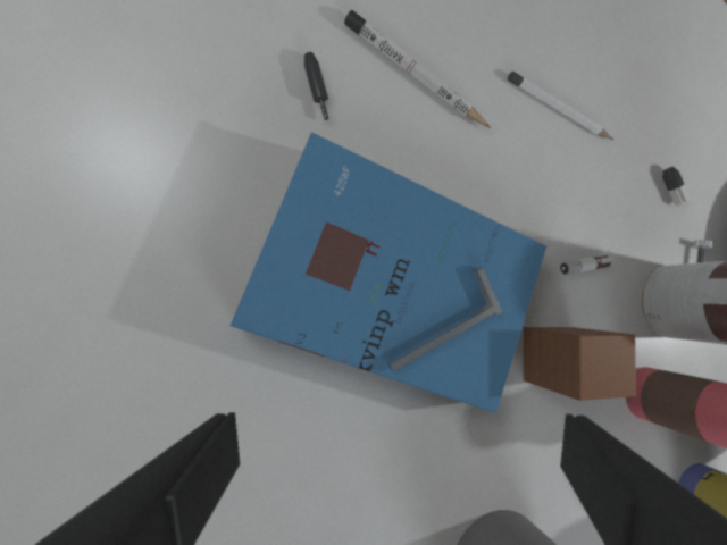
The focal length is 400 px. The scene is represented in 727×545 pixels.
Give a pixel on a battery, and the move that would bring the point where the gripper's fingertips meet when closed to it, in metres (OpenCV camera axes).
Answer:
[585,265], offset (0.171, -0.052, 0.199)

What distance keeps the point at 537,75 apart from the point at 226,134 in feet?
0.821

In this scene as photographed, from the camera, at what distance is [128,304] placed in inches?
9.67

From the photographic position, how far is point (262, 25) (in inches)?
10.64

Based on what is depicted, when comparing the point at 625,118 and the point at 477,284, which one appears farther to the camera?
the point at 625,118

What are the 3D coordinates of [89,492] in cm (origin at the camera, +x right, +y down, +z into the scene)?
(-15.3, 12.4, 23.7)

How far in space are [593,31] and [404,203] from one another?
257mm

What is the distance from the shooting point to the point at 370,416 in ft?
0.901

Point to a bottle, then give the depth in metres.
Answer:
[713, 411], 0.256 metres

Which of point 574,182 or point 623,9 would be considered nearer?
point 574,182

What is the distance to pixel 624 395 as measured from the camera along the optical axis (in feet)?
0.826

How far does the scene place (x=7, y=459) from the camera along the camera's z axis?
0.754 feet

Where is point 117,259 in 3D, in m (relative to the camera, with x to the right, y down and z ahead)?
(-0.143, -0.008, 0.246)

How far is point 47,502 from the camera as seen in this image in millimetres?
233

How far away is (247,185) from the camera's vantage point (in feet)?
0.864

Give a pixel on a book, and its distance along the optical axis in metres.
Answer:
(389, 276), 0.249 metres

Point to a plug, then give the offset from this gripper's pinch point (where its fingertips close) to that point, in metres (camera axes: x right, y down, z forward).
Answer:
[316,82], offset (-0.040, -0.172, 0.157)

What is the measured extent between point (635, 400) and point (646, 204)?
0.173m

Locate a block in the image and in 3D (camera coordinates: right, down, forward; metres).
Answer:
(581,361), at (0.141, 0.058, 0.245)

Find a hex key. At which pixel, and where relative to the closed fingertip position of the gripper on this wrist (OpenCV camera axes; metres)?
[453,327], offset (0.048, -0.011, 0.141)

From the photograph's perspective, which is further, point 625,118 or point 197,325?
point 625,118

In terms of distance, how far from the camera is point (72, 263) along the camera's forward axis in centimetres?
24.0

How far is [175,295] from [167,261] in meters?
0.021
